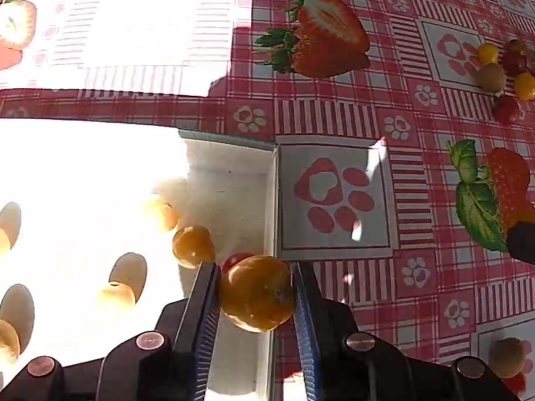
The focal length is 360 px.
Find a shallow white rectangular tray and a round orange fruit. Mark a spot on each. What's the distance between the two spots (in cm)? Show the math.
Shallow white rectangular tray: at (81, 182), depth: about 18.8 cm
Round orange fruit: at (258, 298), depth: about 10.8 cm
Offset in the image plane: about 10.5 cm
Depth offset = 18.8 - 10.8 = 8.0 cm
Distance = sqrt(offset in the image plane^2 + depth offset^2) = sqrt(10.5^2 + 8.0^2) = 13.2 cm
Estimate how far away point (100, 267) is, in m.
0.175
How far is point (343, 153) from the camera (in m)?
0.212
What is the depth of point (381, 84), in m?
0.233
